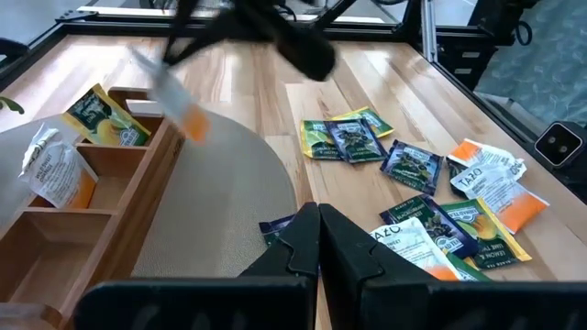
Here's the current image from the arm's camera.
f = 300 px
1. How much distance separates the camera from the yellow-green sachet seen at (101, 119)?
about 30.0 cm
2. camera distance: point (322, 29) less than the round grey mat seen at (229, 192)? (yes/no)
no
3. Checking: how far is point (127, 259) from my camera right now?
about 23.5 cm
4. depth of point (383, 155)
about 36.9 cm
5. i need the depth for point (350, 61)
about 58.4 cm
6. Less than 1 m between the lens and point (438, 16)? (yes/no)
yes
